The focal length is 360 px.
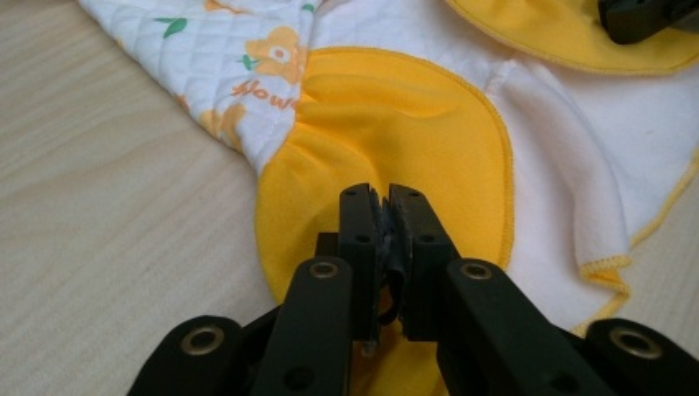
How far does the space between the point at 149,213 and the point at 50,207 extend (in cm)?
3.0

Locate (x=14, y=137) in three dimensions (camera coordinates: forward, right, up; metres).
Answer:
(0.123, -0.116, 0.021)

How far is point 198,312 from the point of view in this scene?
0.330 feet

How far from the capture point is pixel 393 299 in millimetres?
83

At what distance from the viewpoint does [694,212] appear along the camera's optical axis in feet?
0.433

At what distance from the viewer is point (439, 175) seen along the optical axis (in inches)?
4.11

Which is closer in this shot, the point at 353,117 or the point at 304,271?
the point at 304,271

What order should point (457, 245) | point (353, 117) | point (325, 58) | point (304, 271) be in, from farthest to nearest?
1. point (325, 58)
2. point (353, 117)
3. point (457, 245)
4. point (304, 271)

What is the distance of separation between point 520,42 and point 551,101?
0.028 m

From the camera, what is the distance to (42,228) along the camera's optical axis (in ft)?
0.355

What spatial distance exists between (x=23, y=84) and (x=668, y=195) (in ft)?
0.811

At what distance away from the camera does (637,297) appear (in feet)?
0.373

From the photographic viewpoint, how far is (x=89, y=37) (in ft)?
0.490

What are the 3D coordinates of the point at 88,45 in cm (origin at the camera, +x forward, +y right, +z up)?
(14.7, -10.8, 6.3)

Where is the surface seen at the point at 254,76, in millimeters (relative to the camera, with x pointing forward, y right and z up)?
(138, -37, 47)

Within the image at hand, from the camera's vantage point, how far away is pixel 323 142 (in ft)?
0.379

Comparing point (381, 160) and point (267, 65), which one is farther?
point (267, 65)

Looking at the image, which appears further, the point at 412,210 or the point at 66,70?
the point at 66,70

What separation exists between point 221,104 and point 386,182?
0.069m

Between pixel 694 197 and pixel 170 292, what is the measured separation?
188mm

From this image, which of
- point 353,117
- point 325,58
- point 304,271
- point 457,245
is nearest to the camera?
point 304,271

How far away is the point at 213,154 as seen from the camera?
12.7 centimetres

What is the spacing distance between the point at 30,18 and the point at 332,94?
0.441 feet
